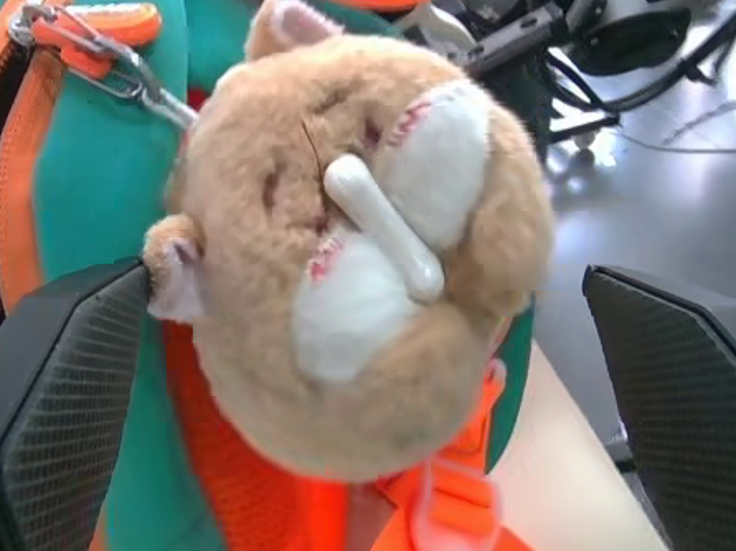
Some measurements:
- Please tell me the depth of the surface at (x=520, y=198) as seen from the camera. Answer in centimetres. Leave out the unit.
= 10.3
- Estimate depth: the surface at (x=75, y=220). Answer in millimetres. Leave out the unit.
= 117
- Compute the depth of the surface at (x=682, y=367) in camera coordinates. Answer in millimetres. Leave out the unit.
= 81
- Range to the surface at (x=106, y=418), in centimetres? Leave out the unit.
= 8.1
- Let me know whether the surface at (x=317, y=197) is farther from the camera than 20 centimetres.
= No
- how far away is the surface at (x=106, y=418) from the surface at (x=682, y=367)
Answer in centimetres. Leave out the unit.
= 7.1
